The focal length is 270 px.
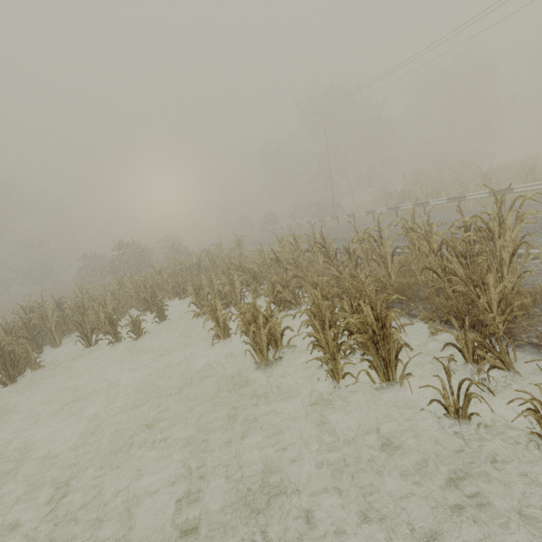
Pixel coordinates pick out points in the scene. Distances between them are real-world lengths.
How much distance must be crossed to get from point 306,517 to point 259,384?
280 cm

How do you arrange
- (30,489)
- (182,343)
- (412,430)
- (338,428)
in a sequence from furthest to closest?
(182,343)
(30,489)
(338,428)
(412,430)

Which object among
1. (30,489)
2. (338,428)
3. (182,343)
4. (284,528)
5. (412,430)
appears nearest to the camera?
(284,528)

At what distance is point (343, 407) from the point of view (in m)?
4.58

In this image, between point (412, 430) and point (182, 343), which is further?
point (182, 343)

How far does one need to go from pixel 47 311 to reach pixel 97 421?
22.5ft

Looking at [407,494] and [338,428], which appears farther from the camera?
[338,428]

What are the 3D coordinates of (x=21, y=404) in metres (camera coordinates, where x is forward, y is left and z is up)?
(7.41, 6.82, -3.65)

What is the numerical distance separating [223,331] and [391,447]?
4.41 meters

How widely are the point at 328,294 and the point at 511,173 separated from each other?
24.6 m

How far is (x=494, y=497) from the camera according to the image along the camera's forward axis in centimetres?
286

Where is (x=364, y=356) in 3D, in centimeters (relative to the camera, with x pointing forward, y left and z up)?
(496, -171, -156)

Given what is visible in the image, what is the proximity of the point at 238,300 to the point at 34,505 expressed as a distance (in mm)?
6143

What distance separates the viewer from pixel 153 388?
22.4ft

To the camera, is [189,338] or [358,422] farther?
[189,338]

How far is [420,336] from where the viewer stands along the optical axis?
544cm

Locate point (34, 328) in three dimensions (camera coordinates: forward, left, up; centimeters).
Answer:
(1010, 882, -213)

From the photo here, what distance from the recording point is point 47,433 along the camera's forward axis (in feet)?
20.0

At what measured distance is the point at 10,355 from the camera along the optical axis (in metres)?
8.32

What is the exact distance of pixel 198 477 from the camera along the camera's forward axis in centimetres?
402

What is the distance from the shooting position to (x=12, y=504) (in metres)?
4.43
